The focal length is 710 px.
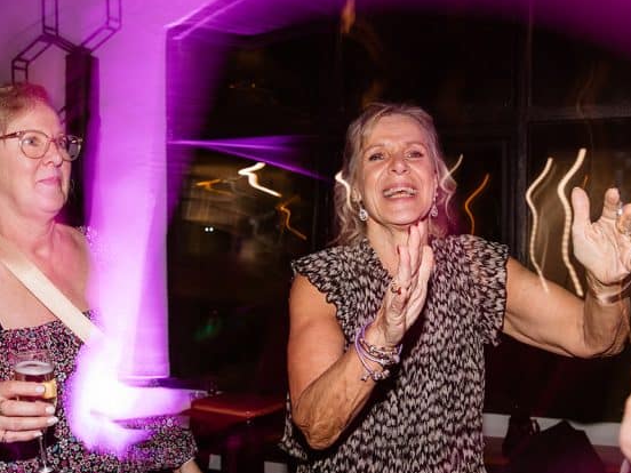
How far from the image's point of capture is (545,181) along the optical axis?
4591 millimetres

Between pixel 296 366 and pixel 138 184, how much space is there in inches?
150

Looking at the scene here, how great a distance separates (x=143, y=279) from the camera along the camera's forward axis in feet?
17.6

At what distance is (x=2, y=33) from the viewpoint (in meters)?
5.23

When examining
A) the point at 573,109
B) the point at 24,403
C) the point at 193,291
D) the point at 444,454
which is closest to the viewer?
the point at 24,403

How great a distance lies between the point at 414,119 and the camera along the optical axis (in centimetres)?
190

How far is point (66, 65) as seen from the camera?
512cm

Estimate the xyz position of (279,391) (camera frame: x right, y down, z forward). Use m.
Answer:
(-0.24, 1.03, 4.68)

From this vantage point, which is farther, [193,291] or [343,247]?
[193,291]

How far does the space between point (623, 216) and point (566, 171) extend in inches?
128

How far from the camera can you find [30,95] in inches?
67.5

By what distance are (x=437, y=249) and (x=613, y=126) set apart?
2.95m

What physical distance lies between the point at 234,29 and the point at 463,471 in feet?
13.3

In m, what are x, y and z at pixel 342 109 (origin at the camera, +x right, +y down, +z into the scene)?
(0.17, -0.84, 4.79)

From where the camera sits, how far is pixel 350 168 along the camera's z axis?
192 cm

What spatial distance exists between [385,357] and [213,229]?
3808 millimetres

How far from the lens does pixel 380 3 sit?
4.75m

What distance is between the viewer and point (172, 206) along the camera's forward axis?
5135mm

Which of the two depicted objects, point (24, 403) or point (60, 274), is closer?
point (24, 403)

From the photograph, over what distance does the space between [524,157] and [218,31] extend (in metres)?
2.24

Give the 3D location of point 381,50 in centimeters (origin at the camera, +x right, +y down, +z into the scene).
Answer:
(42, -120, 476)

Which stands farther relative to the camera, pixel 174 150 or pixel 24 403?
pixel 174 150

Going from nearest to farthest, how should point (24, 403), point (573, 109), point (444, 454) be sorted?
point (24, 403)
point (444, 454)
point (573, 109)
